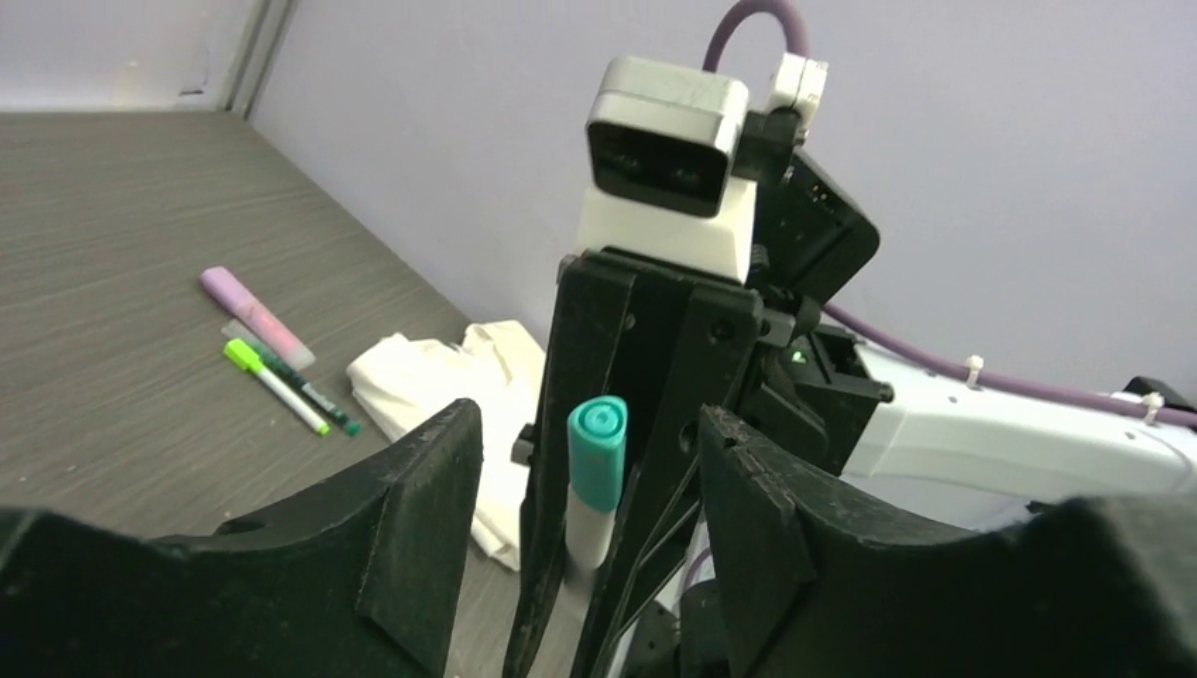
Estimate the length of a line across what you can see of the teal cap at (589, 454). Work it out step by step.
Actual size ~ 1.2 cm
Opposite edges: (569, 454), (624, 454)
Size in the image = 624 - 569 = 55 px
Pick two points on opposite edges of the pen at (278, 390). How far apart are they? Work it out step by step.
Actual size ~ 10.6 cm
Opposite edges: (228, 341), (323, 434)
Size in the image = sqrt((323 - 228)**2 + (434 - 341)**2) = 133 px
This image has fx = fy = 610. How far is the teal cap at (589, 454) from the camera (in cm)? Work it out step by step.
Distance from the camera = focal length * actual size / size in the image = 610 * 1.2 / 55 = 13.3 cm
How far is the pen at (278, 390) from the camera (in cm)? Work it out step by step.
Distance from the camera = focal length * actual size / size in the image = 610 * 10.6 / 133 = 48.6 cm
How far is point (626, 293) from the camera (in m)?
0.18
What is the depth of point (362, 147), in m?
0.73
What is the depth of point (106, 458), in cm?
38.3
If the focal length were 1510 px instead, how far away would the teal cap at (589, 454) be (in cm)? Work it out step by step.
Distance from the camera = focal length * actual size / size in the image = 1510 * 1.2 / 55 = 32.9 cm
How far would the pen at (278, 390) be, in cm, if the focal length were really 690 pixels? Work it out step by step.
Distance from the camera = focal length * actual size / size in the image = 690 * 10.6 / 133 = 55.0 cm
